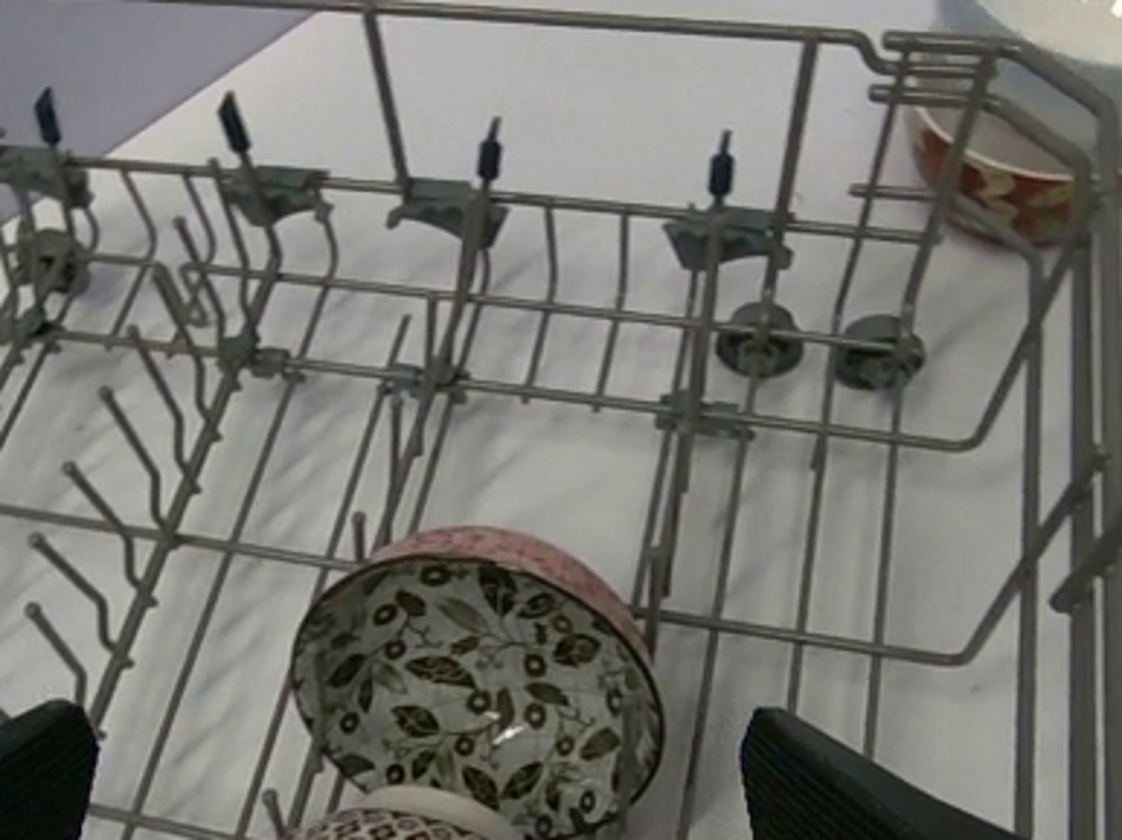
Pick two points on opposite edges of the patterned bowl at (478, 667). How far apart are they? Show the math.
Physical span ~ 11.5 cm
Edge pixels: (305, 618), (661, 728)
Span in the image = sqrt((661 - 305)**2 + (728 - 618)**2) = 373 px
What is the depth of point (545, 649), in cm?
39.1
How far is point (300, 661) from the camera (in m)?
0.363
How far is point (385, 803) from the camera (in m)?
0.326
